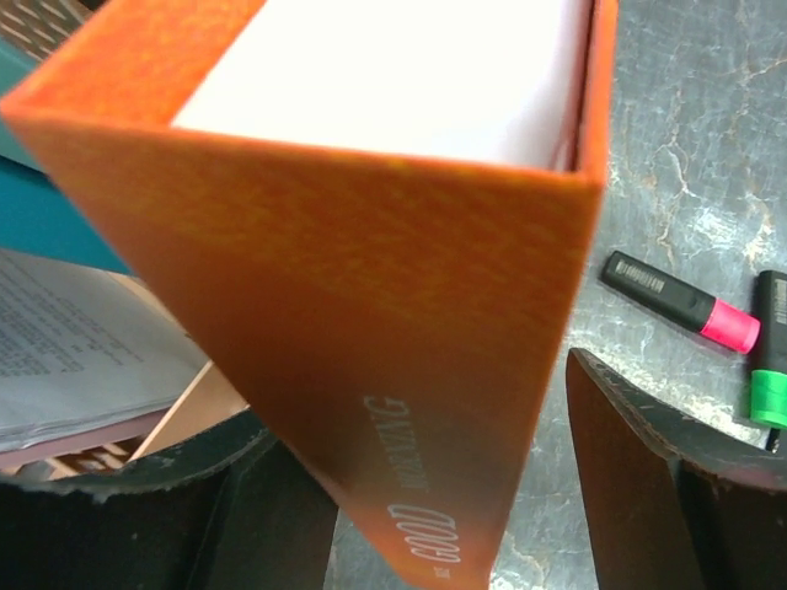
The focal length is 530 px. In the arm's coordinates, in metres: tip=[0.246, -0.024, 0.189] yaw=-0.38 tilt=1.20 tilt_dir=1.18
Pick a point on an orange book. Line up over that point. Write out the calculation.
Orange book: pixel (364, 271)
Going straight down, the gripper lands at: (462, 362)
Gap right in the image ≈ -0.011 m
Gap up in the image ≈ -0.012 m (measured parallel to the ground, though from here the point appears above the landing spot)
Image right, in the arm's axes = (cos(yaw), sin(yaw)) = (cos(-0.38), sin(-0.38)) = (0.929, -0.371)
Image up, in the arm's axes = (-sin(yaw), cos(yaw)) = (0.371, 0.929)
Move = gap right × image right + gap up × image up = -0.011 × (0.929, -0.371) + (-0.012) × (0.371, 0.929) = (-0.015, -0.007) m
Goal = tip + move = (0.246, -0.024) + (-0.015, -0.007) = (0.231, -0.031) m
Length of the move = √((-0.015)² + (-0.007)²) = 0.017 m
Lined up already (within 0.02 m)? 0.017 < 0.02, so yes
